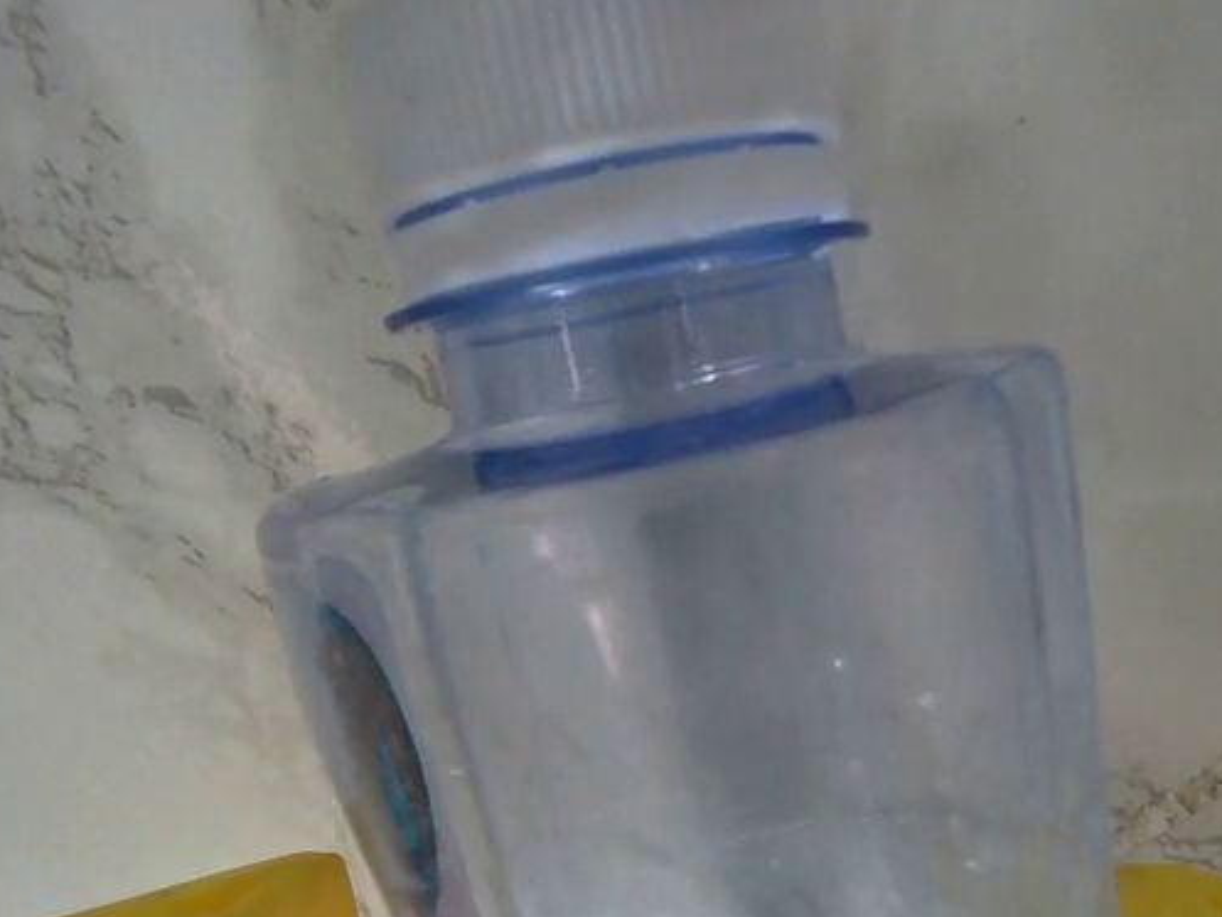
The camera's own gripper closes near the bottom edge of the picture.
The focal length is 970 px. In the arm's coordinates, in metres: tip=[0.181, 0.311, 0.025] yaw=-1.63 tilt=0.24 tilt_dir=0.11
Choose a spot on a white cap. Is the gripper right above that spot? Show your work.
White cap: pixel (569, 99)
Going straight down, the gripper lands at: (731, 910)
Offset right in the image ~ -0.014 m
Offset up in the image ~ 0.075 m
Image right, in the arm's axes = (cos(yaw), sin(yaw)) = (cos(-1.63), sin(-1.63)) = (-0.059, -0.998)
Image up, in the arm's axes = (-sin(yaw), cos(yaw)) = (0.998, -0.059)
Move = offset right * image right + offset up * image up = -0.014 * (-0.059, -0.998) + 0.075 * (0.998, -0.059) = (0.076, 0.010) m
Target = tip + move = (0.181, 0.311) + (0.076, 0.010) = (0.257, 0.321) m
Length of the move = sqrt(0.076**2 + 0.010**2) = 0.077 m
Lined up (within 0.02 m)? 0.077 >= 0.02, so no
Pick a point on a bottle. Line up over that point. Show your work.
Bottle: pixel (694, 662)
Going straight down, the gripper lands at: (731, 910)
Offset right in the image ~ -0.003 m
Offset up in the image ~ 0.028 m
Image right, in the arm's axes = (cos(yaw), sin(yaw)) = (cos(-1.63), sin(-1.63)) = (-0.059, -0.998)
Image up, in the arm's axes = (-sin(yaw), cos(yaw)) = (0.998, -0.059)
Move = offset right * image right + offset up * image up = -0.003 * (-0.059, -0.998) + 0.028 * (0.998, -0.059) = (0.028, 0.001) m
Target = tip + move = (0.181, 0.311) + (0.028, 0.001) = (0.209, 0.312) m
Length of the move = sqrt(0.028**2 + 0.001**2) = 0.028 m
Lined up to begin with (within 0.02 m)? 0.028 >= 0.02, so no
